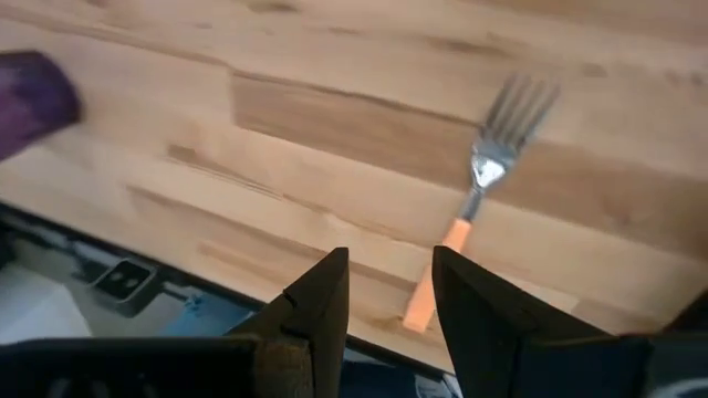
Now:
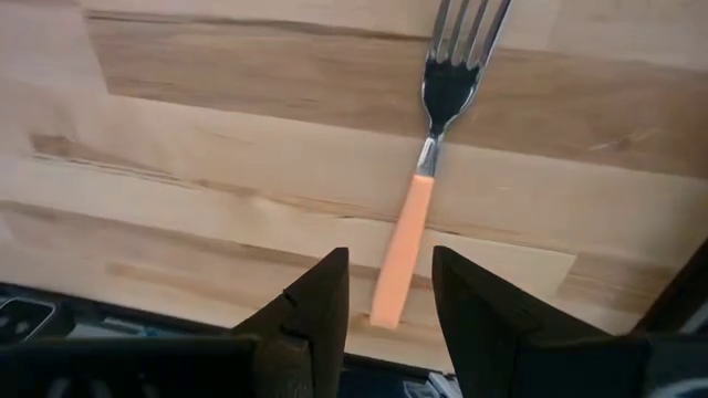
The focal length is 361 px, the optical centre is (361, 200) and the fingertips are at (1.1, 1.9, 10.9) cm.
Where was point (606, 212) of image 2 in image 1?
[607, 269]
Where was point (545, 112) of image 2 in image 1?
[567, 188]
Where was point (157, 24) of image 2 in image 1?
[282, 86]
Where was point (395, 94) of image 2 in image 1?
[449, 158]
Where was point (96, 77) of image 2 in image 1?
[227, 114]
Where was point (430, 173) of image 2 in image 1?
[469, 219]
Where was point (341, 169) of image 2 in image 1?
[399, 205]
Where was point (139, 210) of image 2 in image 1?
[235, 209]
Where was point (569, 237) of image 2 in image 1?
[574, 282]
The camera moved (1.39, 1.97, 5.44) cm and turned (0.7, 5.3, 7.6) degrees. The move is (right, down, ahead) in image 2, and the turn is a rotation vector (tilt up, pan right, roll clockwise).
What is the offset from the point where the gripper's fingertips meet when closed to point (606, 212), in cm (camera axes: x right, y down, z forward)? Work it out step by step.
Same point in image 1: (607, 269)
Lens distortion: small
With the camera's turn undone = (607, 269) rotated by (-0.7, -5.3, -7.6) degrees = (568, 240)
Parallax in x = 568 - 606 = -38 px
Pixels from centre = 568 - 361 = 207 px
Depth = (focal length * move right - pixels from centre * move ahead) / parallax = (361 * 1.39 - 207 * 5.44) / (-38) = (501.79 - 1126.08) / (-38) = -624.29 / (-38) = 16.4 cm
Right of the camera ~ 11.3 cm
Down from the camera ~ 0.6 cm
From the fingertips = (right, down, depth) - fingertips = (11.3, 0.6, 16.4) - (1.1, 1.9, 10.9) = (10.2, -1.3, 5.5) cm
Is that point where the fingertips would close? no
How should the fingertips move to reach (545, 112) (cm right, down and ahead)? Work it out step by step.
Same point in image 1: (567, 188)
Lens distortion: small
With the camera's turn undone = (567, 188) rotated by (-0.7, -5.3, -7.6) degrees = (522, 169)
Parallax in y = 169 - 112 = 57 px
Pixels from centre = 169 - 200 = -31 px
Depth = (focal length * move down - pixels from centre * move ahead) / parallax = (361 * 1.97 - (-31) * 5.44) / 57 = (711.17 - (-168.64)) / 57 = 879.81 / 57 = 15.4 cm
Right of the camera = (x - centre x) * depth / focal length = (545 - 361) * 15.4 / 361 = 7.8 cm
Down from the camera = (y - centre y) * depth / focal length = (112 - 200) * 15.4 / 361 = -3.8 cm
From the fingertips = (right, down, depth) - fingertips = (7.8, -3.8, 15.4) - (1.1, 1.9, 10.9) = (6.7, -5.7, 4.5) cm
Is that point where the fingertips would close? no
